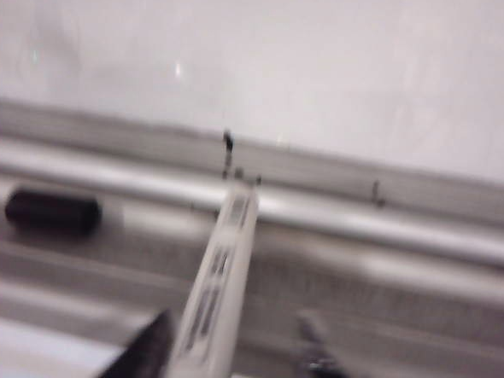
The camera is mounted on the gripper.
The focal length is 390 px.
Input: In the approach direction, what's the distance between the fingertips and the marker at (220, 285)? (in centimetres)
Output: 1.3 centimetres
